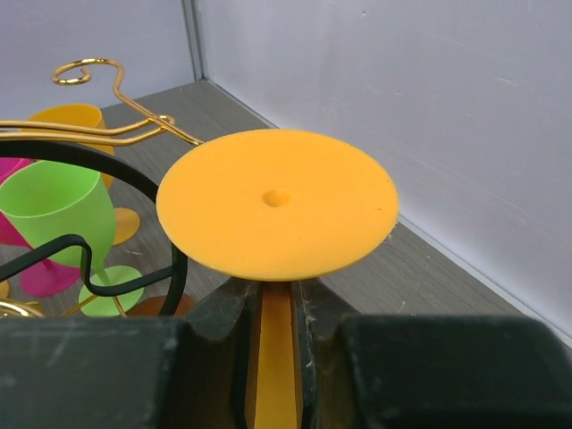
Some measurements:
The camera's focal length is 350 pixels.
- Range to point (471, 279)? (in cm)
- 43.4 centimeters
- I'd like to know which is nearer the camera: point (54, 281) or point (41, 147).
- point (41, 147)
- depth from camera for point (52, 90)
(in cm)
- 71.9 centimeters
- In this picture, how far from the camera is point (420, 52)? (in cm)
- 40.3 centimeters
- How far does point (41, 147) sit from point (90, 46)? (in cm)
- 68.7 centimeters
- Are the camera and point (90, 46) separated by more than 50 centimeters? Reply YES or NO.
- YES
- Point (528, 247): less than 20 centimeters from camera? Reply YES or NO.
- NO
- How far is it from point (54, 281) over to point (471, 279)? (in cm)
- 51.4 centimeters
